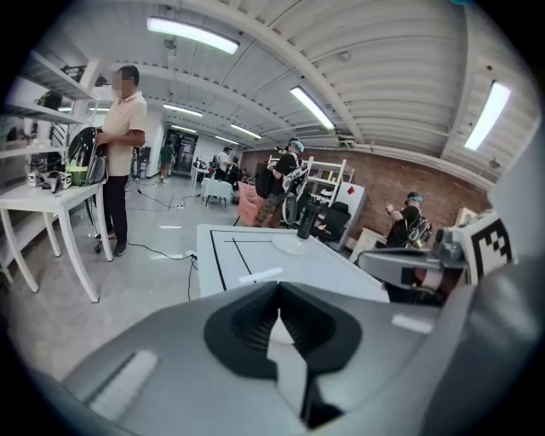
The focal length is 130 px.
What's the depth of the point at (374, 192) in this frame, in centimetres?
256.9cm

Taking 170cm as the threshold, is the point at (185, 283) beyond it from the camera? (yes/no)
no

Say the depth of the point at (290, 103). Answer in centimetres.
232.2cm

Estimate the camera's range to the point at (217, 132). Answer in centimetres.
473.5cm

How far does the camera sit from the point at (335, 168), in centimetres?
282.8cm

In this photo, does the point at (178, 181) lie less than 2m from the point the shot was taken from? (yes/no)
no

